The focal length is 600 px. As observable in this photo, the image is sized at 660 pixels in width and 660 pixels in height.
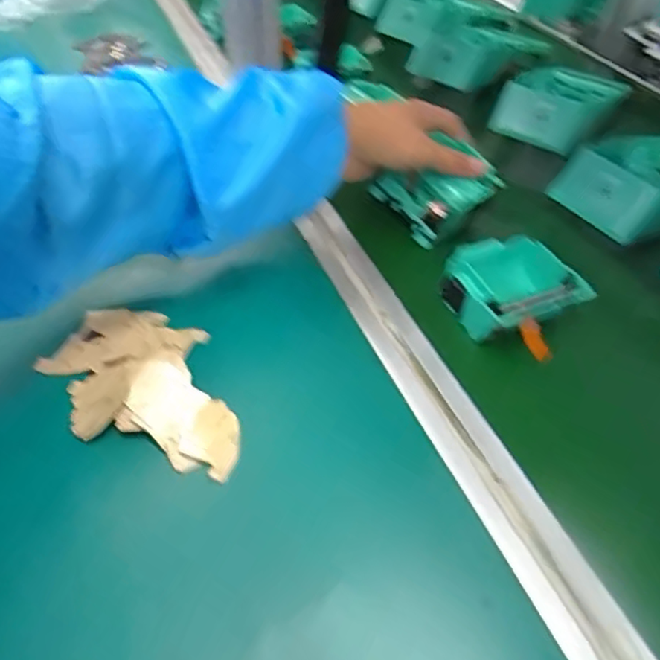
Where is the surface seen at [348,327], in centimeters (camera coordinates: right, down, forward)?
(1.3, -0.2, 42.2)

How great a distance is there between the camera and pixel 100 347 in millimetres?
412

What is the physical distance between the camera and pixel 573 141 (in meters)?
0.530

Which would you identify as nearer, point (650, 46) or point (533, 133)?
point (533, 133)

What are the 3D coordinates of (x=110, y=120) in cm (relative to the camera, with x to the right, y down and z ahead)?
(-12.6, -12.1, 33.3)

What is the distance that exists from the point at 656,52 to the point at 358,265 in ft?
1.348

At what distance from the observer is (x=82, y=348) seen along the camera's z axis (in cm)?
40.9

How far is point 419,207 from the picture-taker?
0.483m

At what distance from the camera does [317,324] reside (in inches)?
16.82

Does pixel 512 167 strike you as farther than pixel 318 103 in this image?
Yes

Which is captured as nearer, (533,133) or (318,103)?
(318,103)

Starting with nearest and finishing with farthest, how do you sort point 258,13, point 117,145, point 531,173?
point 117,145 → point 258,13 → point 531,173

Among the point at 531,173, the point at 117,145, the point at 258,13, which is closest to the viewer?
the point at 117,145

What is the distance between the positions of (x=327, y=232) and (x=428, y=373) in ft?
0.520

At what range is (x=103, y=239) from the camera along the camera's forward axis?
14.39 inches

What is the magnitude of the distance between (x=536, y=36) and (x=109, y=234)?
642 millimetres

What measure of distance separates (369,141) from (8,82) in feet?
0.774

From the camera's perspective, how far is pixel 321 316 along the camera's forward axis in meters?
0.431

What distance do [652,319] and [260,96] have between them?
317 mm

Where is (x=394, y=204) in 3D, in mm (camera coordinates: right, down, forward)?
(54, -105, 494)

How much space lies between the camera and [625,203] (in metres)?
0.466

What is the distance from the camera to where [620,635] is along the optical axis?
0.291 m

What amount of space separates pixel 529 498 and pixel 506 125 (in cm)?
36.9
